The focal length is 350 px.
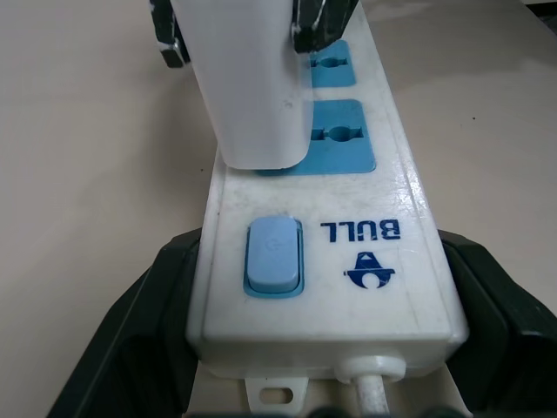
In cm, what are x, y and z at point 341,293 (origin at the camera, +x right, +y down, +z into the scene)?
(1.3, 1.7, 7.1)

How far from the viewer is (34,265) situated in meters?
0.121

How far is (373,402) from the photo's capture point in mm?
69

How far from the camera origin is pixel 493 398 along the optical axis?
66 millimetres

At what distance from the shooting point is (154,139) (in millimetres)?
157

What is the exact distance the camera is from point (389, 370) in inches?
2.76

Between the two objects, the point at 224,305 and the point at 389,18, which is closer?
the point at 224,305

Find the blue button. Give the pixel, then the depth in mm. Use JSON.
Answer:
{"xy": [272, 257], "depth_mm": 73}

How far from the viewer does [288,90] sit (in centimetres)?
7.0

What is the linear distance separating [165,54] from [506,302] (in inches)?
3.18

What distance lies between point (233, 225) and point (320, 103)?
0.051m

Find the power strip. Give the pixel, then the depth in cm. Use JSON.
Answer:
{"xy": [322, 243], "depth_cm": 7.8}

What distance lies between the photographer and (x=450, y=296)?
69mm

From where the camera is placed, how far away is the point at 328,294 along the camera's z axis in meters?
0.071

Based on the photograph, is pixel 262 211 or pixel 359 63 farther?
pixel 359 63

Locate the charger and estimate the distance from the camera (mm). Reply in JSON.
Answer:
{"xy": [248, 87], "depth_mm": 68}

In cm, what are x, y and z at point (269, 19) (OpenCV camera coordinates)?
(-0.2, -3.3, 5.9)

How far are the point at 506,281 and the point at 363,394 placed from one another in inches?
1.44

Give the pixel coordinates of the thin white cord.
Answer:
(372, 395)

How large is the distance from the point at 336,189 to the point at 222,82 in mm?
38

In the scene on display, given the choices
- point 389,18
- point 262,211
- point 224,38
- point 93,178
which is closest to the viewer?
point 224,38
